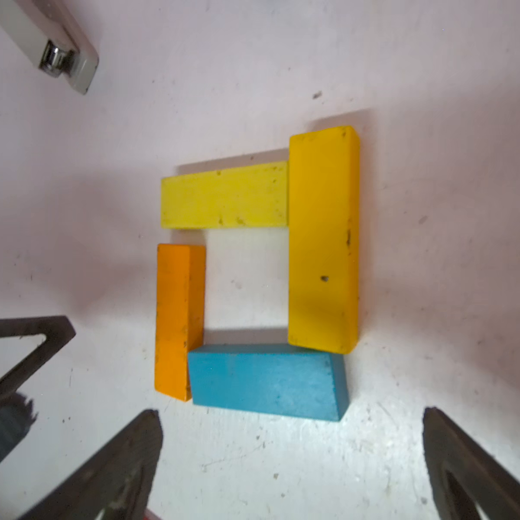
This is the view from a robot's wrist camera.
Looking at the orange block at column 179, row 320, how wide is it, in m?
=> 0.030
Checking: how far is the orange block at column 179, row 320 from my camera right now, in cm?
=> 17.6
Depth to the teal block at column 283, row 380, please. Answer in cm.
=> 14.3
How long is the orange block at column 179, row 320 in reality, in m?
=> 0.088
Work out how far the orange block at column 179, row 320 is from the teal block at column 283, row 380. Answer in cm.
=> 7.5
